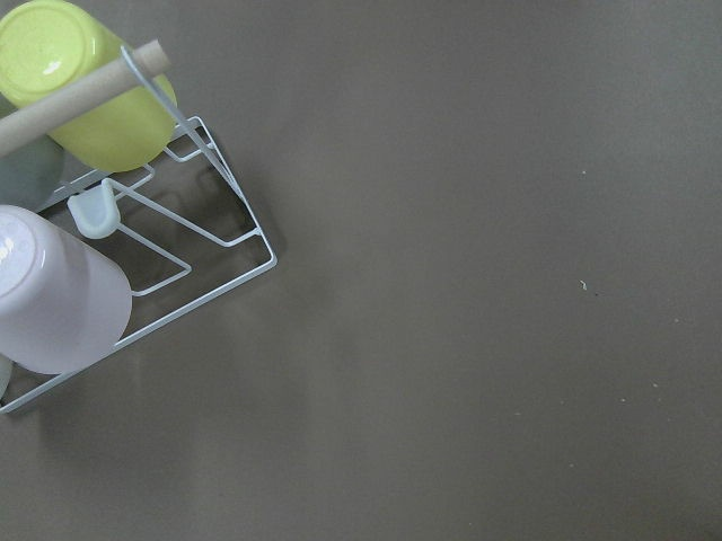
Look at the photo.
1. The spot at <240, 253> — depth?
Around 391 millimeters.
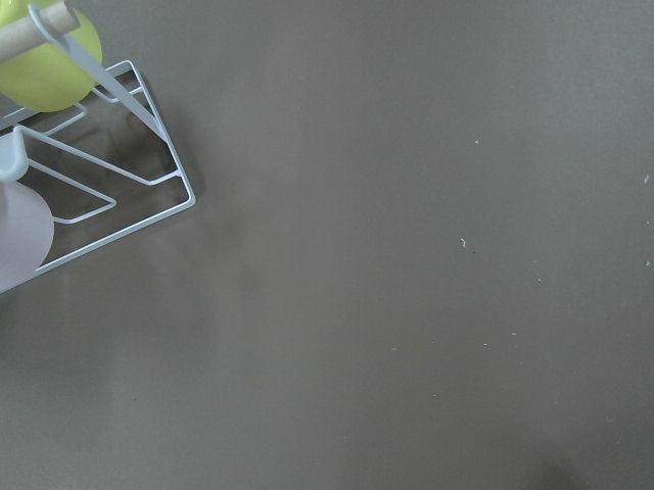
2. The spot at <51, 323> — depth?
Around 387 millimeters.
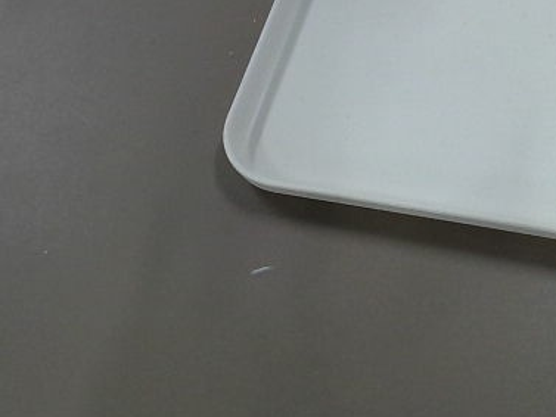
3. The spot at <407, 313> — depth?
Around 281 millimeters.
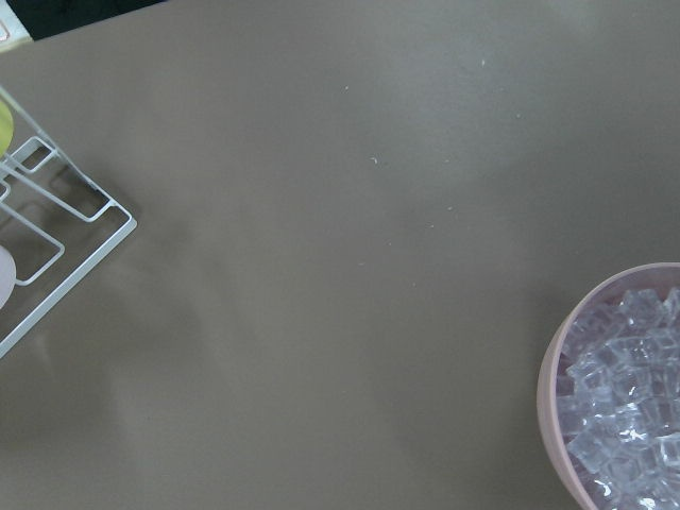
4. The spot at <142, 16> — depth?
Around 521 millimeters.
